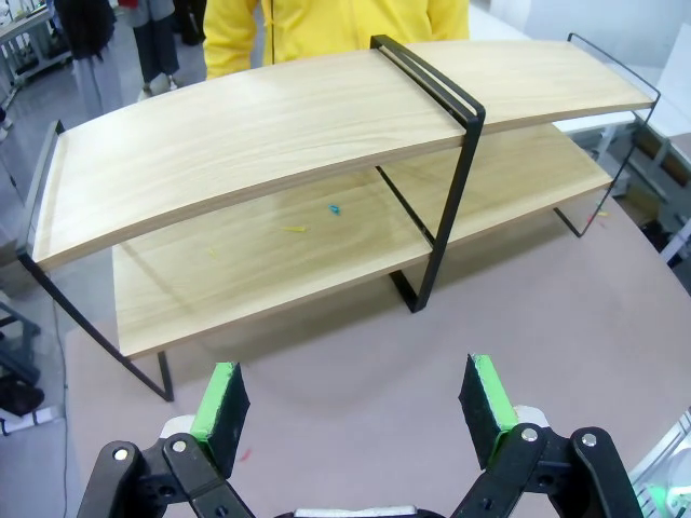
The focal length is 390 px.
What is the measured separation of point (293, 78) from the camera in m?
0.393

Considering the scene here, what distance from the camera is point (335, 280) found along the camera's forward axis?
457mm

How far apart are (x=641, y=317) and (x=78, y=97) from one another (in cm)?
383.2

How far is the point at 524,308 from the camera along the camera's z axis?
24.29 inches

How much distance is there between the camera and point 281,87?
380 millimetres

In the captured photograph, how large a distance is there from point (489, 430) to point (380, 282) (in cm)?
54.5

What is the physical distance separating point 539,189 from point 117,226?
567 mm

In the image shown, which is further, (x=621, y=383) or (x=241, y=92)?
(x=621, y=383)

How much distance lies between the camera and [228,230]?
19.85 inches

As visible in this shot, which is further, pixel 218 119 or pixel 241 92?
pixel 241 92

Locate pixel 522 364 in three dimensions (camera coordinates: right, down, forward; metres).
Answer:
(0.278, 0.156, 0.560)

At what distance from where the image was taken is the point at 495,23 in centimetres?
134.8

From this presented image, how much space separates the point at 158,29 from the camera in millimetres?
2056

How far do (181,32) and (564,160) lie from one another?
3.432 m

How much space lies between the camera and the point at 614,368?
0.547 metres

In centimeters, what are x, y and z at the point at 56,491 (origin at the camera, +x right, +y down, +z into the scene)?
(-115.8, 91.0, 106.4)

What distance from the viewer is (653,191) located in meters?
1.766

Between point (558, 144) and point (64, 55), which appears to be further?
point (64, 55)

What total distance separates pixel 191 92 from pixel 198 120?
2.56 inches

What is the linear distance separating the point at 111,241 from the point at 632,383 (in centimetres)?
76.3

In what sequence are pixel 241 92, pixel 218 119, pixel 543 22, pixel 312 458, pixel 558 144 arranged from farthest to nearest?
pixel 543 22
pixel 558 144
pixel 312 458
pixel 241 92
pixel 218 119

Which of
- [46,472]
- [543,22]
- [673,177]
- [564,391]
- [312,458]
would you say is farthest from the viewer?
[673,177]

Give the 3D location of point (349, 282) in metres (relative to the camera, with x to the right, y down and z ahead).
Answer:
(0.005, 0.020, 0.460)
